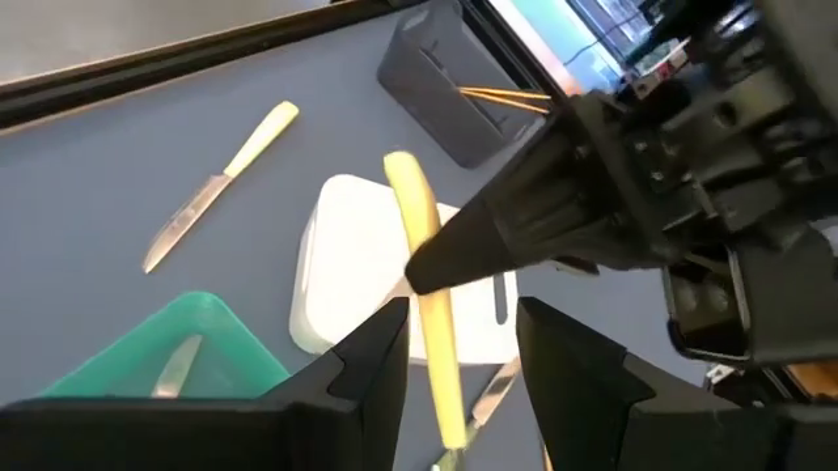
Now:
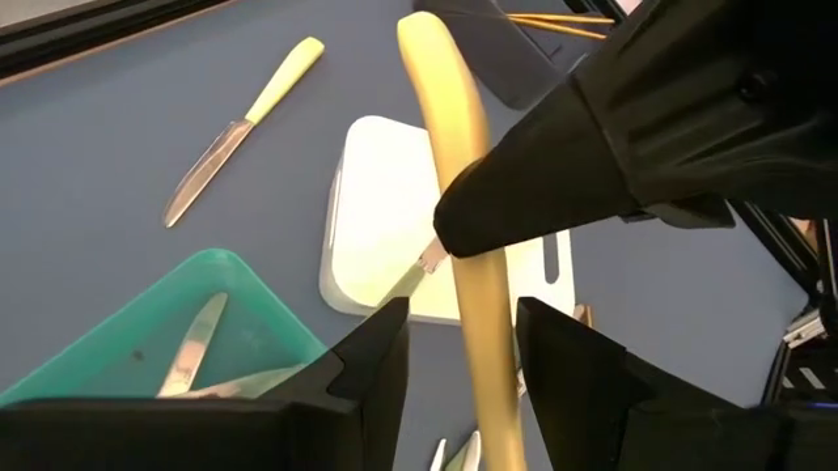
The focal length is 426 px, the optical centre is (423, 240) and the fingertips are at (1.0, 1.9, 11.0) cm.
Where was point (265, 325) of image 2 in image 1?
[237, 365]
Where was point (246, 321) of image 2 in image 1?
[219, 362]
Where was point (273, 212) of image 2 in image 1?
[247, 259]
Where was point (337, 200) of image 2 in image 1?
[310, 248]
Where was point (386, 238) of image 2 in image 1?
[355, 284]
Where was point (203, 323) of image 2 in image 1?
[177, 365]
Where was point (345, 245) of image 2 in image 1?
[318, 289]
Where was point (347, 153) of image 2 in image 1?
[321, 206]
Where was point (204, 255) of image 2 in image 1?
[188, 299]
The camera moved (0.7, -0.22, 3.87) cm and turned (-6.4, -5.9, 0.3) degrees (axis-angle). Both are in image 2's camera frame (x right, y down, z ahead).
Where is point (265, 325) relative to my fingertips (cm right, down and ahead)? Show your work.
Match in image 1: (237, 365)
Lens distortion: small
Corrected for the turn = (237, 365) rotated by (6.4, 5.9, -0.3) degrees = (292, 312)
Parallax in x = 292 - 265 = 27 px
Pixels from centre = 292 - 423 = -131 px
Depth = (focal length * move right - pixels from centre * move ahead) / parallax = (426 * 0.7 - (-131) * 3.87) / 27 = (298.2 - (-506.97)) / 27 = 805.17 / 27 = 29.8 cm
Right of the camera = (x - centre x) * depth / focal length = (265 - 423) * 29.8 / 426 = -11.1 cm
Down from the camera = (y - centre y) * depth / focal length = (325 - 240) * 29.8 / 426 = 5.9 cm
From the fingertips = (right, down, depth) - fingertips = (-11.1, 5.9, 29.8) - (1.0, 1.9, 11.0) = (-12.1, 4.0, 18.8) cm
Between the fingers? no
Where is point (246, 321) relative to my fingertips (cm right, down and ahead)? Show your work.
Match in image 1: (219, 362)
Lens distortion: small
Corrected for the turn = (219, 362) rotated by (6.4, 5.9, -0.3) degrees = (275, 309)
Parallax in x = 275 - 246 = 29 px
Pixels from centre = 275 - 423 = -148 px
Depth = (focal length * move right - pixels from centre * move ahead) / parallax = (426 * 0.7 - (-148) * 3.87) / 29 = (298.2 - (-572.76)) / 29 = 870.96 / 29 = 30.0 cm
Right of the camera = (x - centre x) * depth / focal length = (246 - 423) * 30.0 / 426 = -12.5 cm
Down from the camera = (y - centre y) * depth / focal length = (321 - 240) * 30.0 / 426 = 5.7 cm
From the fingertips = (right, down, depth) - fingertips = (-12.5, 5.7, 30.0) - (1.0, 1.9, 11.0) = (-13.5, 3.8, 19.0) cm
Between the fingers? no
